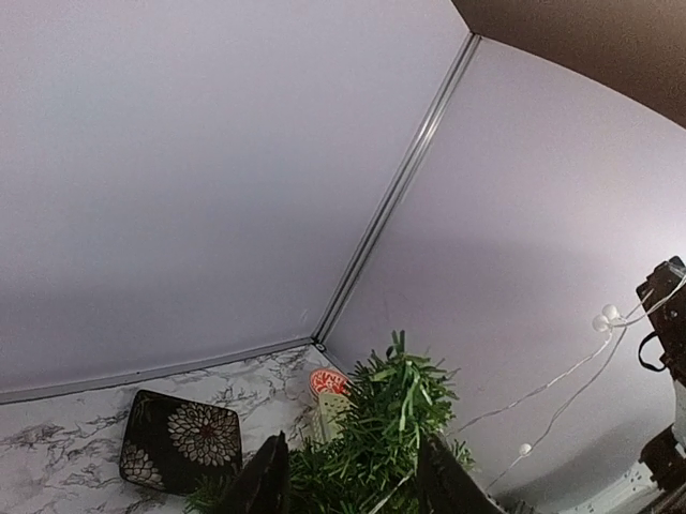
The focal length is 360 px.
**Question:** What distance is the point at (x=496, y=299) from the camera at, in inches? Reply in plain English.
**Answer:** The estimated depth of the point at (x=496, y=299) from the camera is 30.5 in.

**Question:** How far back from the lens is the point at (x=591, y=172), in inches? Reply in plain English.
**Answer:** Seen from the camera, the point at (x=591, y=172) lies at a depth of 25.3 in.

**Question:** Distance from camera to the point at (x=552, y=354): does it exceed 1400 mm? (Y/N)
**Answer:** N

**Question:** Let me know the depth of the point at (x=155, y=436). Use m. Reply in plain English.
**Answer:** The estimated depth of the point at (x=155, y=436) from the camera is 0.487 m.

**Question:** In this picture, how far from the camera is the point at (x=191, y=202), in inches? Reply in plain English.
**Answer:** The point at (x=191, y=202) lies at roughly 20.6 in from the camera.

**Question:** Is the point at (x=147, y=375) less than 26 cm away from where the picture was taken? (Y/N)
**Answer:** N

